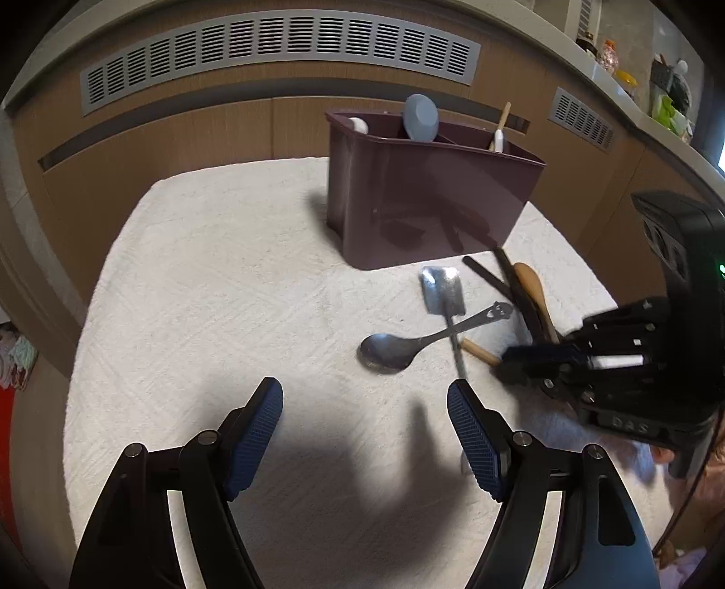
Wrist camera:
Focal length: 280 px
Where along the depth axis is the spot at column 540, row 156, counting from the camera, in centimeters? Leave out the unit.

42.4

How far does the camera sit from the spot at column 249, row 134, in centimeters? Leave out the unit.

30.9

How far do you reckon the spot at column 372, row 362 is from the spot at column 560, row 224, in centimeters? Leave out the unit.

73.6

